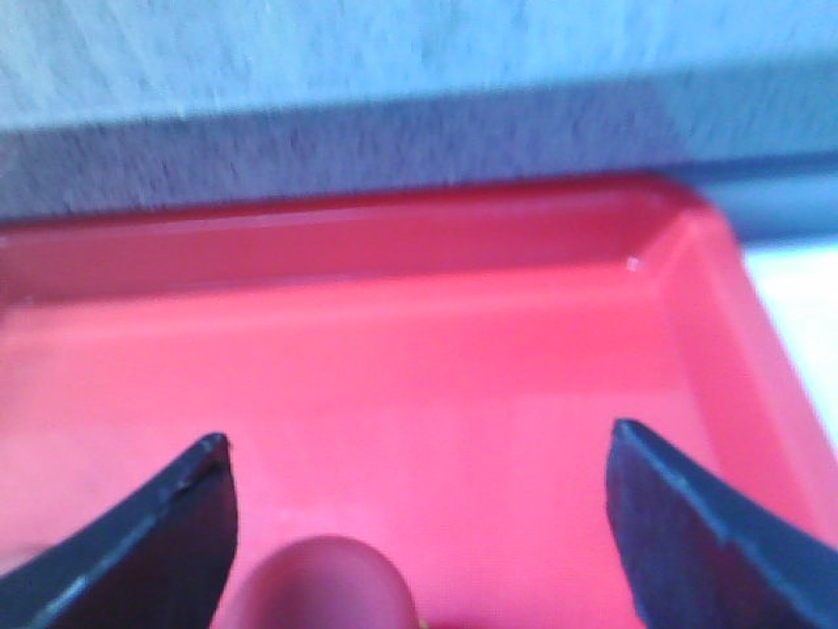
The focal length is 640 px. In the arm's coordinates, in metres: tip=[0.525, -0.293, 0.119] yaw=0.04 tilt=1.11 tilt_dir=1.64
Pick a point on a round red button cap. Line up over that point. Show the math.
Round red button cap: at (329, 582)
Where the gripper would land: below the image
Gap right in the image ≈ -0.021 m
Gap up in the image ≈ -0.010 m (measured in the arm's xy plane; from this camera angle, the point appears above the landing spot)
Image right, in the arm's axes = (cos(yaw), sin(yaw)) = (cos(0.04), sin(0.04)) = (0.999, 0.040)
Image up, in the arm's axes = (-sin(yaw), cos(yaw)) = (-0.040, 0.999)
Move = gap right × image right + gap up × image up = -0.021 × (0.999, 0.040) + (-0.010) × (-0.040, 0.999) = (-0.021, -0.011) m
Target = tip + move = (0.525, -0.293) + (-0.021, -0.011) = (0.504, -0.304) m
Distance to move = √((-0.021)² + (-0.011)²) = 0.024 m
Lined up already (within 0.02 m)? 0.024 ≥ 0.02, so no
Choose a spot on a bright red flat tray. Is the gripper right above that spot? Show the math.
Bright red flat tray: at (458, 341)
Where the gripper would land: below the image
Gap right in the image ≈ 0.008 m
Gap up in the image ≈ 0.105 m
Image right, in the arm's axes = (cos(yaw), sin(yaw)) = (cos(0.04), sin(0.04)) = (0.999, 0.040)
Image up, in the arm's axes = (-sin(yaw), cos(yaw)) = (-0.040, 0.999)
Move = gap right × image right + gap up × image up = 0.008 × (0.999, 0.040) + 0.105 × (-0.040, 0.999) = (0.004, 0.105) m
Target = tip + move = (0.525, -0.293) + (0.004, 0.105) = (0.529, -0.188) m
Distance to move = √(0.004² + 0.105²) = 0.105 m
Lined up (within 0.02 m)? 0.105 ≥ 0.02, so no
